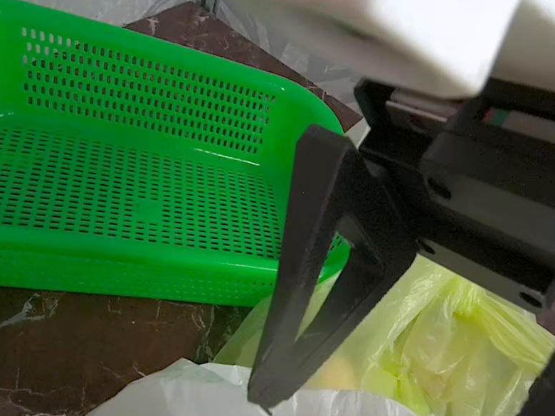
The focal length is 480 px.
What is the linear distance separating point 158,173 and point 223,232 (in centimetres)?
9.5

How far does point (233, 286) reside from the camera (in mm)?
411

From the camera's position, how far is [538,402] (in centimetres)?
8.8

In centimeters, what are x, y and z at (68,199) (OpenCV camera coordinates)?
(-19.2, -0.4, 46.9)

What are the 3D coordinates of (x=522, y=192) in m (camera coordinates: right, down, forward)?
(0.054, -0.003, 0.102)

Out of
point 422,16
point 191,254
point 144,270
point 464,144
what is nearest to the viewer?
point 422,16

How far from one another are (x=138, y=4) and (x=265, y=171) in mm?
345

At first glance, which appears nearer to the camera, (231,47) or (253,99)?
(253,99)

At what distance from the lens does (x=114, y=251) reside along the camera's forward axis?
0.332 m

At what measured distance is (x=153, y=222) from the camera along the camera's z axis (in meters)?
0.483

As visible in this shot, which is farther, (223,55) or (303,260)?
(223,55)

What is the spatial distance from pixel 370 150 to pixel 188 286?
0.291 m

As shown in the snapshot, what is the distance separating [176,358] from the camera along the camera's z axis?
0.397m

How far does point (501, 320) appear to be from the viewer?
0.353 metres

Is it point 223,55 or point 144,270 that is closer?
point 144,270

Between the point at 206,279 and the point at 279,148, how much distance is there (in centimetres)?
23.0

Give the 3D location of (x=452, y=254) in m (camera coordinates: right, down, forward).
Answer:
(0.059, 0.015, 0.156)

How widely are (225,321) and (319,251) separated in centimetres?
31.5

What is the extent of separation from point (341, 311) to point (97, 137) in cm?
44.1

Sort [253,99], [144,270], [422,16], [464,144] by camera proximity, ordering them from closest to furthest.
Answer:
1. [422,16]
2. [464,144]
3. [144,270]
4. [253,99]

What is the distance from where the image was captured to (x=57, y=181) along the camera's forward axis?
18.85 inches

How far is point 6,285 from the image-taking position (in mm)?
389

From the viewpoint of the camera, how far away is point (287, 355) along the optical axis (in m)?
0.143
